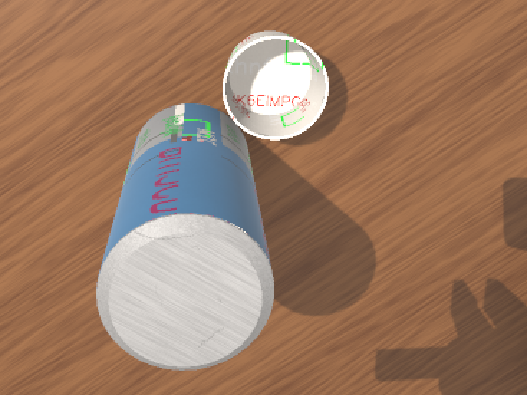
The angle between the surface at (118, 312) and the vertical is 89 deg.
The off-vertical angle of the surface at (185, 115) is 0 deg.
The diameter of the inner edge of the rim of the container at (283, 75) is 1.7 in.
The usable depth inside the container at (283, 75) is 1.0 in.
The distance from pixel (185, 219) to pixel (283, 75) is 5.3 in.
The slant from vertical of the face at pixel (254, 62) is 90 deg.
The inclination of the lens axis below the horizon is 67 deg.
